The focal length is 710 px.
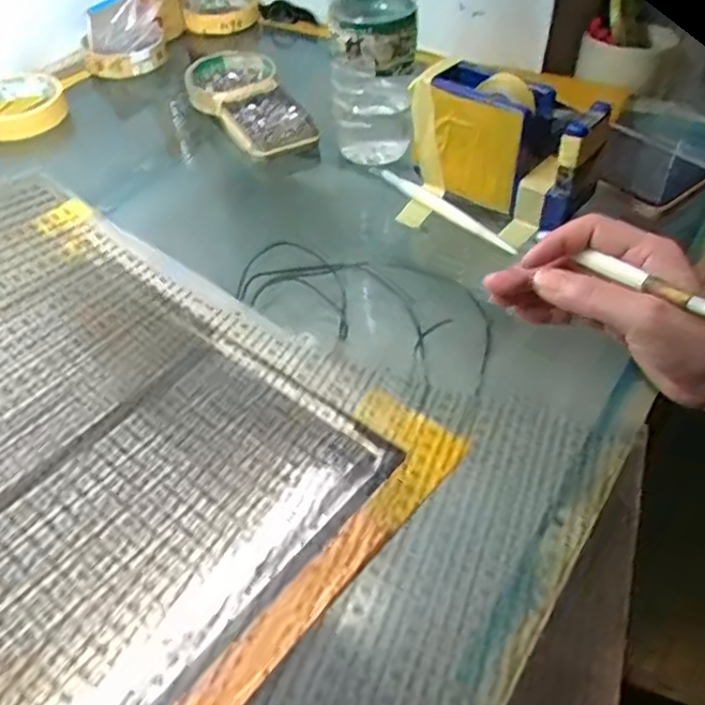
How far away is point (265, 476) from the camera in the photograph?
36.1cm

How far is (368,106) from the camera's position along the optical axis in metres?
0.611

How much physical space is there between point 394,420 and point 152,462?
0.131 meters

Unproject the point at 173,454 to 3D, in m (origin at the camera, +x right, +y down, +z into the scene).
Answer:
(-0.095, 0.054, 0.377)

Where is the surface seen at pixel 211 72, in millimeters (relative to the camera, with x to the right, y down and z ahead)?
(-137, -271, 690)

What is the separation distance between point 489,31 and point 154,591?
57.2 centimetres

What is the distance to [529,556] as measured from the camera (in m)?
0.330

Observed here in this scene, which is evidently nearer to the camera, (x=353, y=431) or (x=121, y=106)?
(x=353, y=431)

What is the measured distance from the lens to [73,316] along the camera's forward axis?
45.9cm

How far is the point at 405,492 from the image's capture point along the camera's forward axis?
35.3cm

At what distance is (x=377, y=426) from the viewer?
0.385 m

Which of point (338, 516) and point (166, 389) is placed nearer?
point (338, 516)

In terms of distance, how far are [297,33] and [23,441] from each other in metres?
0.575

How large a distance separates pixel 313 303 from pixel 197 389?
0.349m

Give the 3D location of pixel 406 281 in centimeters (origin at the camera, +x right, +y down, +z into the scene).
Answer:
(5.3, -7.0, 70.2)

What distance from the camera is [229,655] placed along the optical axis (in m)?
0.282

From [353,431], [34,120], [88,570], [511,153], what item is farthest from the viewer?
[34,120]

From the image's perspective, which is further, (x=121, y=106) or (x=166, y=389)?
(x=121, y=106)

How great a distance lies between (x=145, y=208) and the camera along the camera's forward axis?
103.7 centimetres

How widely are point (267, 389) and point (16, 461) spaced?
0.451 feet

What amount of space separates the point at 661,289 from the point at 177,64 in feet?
2.123

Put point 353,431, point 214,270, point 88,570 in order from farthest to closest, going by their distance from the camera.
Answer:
point 214,270
point 353,431
point 88,570

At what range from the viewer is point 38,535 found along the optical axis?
347 millimetres
